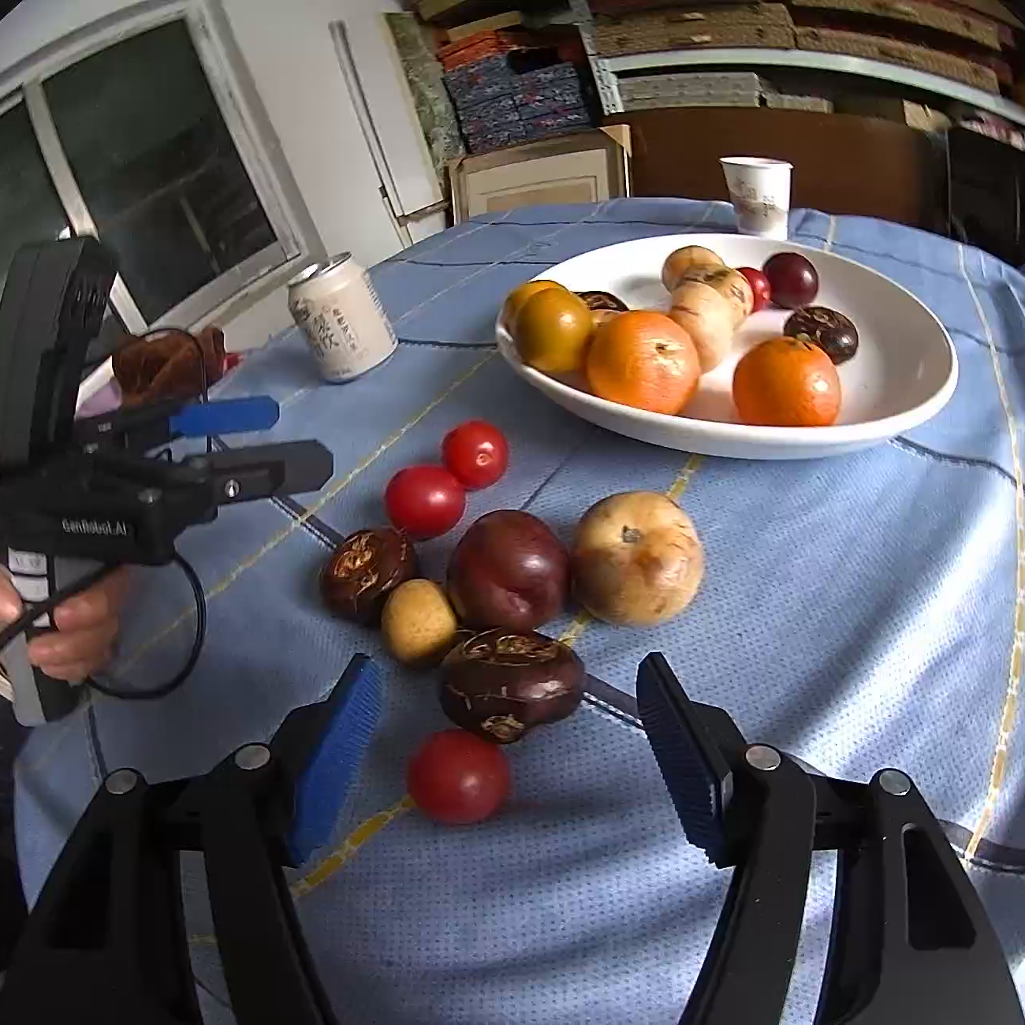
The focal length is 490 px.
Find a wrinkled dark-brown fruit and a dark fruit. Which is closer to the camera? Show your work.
Wrinkled dark-brown fruit: at (505, 681), depth ~ 11.9 cm
Dark fruit: at (509, 567), depth ~ 14.3 cm
Comparison: 11.9 < 14.3
Answer: wrinkled dark-brown fruit
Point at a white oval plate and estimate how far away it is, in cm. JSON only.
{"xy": [903, 371], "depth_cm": 17.8}
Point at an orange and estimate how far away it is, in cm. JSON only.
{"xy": [641, 361], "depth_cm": 17.3}
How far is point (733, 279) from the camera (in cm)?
21.1
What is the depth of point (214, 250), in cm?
104.2
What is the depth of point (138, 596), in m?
0.233
